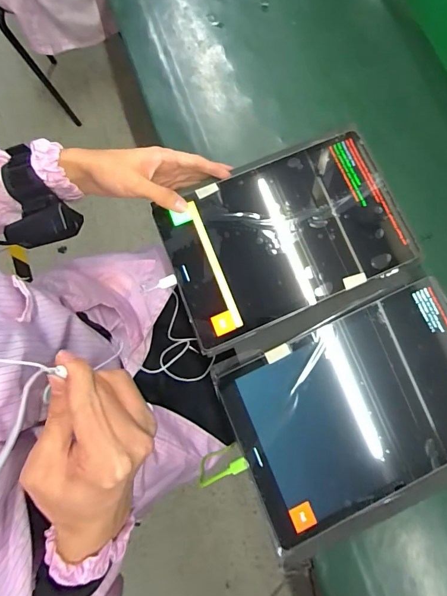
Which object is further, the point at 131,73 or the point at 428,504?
the point at 131,73

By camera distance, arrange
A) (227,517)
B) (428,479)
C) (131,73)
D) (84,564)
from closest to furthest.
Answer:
1. (84,564)
2. (428,479)
3. (227,517)
4. (131,73)

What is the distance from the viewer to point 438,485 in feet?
1.16

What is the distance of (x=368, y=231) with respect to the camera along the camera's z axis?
368 mm

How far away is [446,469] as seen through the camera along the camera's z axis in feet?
1.15

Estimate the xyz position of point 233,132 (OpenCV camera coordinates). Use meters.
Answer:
(0.013, -0.216, 0.436)

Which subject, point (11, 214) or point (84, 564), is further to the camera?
point (11, 214)

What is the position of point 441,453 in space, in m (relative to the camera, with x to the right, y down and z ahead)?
(0.216, 0.148, 0.353)

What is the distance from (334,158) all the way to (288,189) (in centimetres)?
6.5

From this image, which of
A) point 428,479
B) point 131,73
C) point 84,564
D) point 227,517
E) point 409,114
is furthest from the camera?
point 131,73

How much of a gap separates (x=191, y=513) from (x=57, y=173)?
1.06m

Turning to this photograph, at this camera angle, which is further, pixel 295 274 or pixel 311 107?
pixel 311 107

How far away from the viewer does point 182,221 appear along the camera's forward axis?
0.40 meters

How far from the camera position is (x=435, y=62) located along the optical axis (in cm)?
38.7

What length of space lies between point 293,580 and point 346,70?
1284 mm

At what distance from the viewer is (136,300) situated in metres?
0.60

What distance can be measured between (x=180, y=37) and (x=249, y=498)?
1136mm

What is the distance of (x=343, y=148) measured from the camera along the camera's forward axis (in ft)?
1.23

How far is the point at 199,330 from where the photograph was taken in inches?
15.21

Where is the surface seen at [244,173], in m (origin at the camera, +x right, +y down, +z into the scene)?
(0.025, -0.145, 0.389)

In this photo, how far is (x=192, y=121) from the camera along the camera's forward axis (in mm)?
441

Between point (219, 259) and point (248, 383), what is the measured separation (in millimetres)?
130

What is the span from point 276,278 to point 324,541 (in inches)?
10.10
